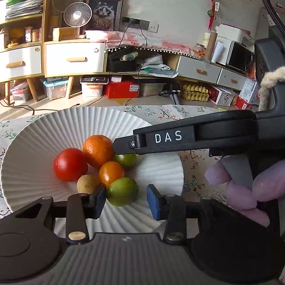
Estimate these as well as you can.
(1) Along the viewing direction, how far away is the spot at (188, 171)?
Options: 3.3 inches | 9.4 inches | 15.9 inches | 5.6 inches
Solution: 9.4 inches
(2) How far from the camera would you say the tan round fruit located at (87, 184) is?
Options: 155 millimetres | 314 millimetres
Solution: 155 millimetres
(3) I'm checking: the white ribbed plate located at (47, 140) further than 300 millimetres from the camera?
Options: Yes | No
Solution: No
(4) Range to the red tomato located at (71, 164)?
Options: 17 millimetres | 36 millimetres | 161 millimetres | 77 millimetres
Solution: 161 millimetres
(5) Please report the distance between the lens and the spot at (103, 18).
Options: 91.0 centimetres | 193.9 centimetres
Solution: 91.0 centimetres
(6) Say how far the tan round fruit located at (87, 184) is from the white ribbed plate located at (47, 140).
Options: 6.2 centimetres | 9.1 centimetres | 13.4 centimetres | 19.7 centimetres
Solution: 9.1 centimetres
